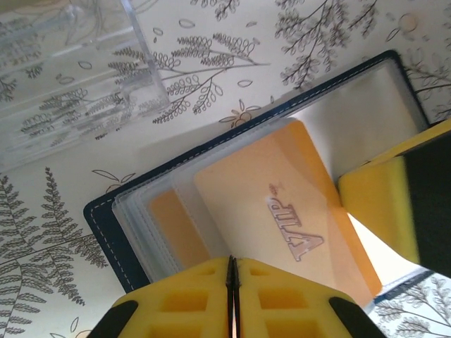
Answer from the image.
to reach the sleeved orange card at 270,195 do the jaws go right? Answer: yes
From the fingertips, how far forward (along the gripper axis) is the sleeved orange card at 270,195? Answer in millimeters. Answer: approximately 29 mm
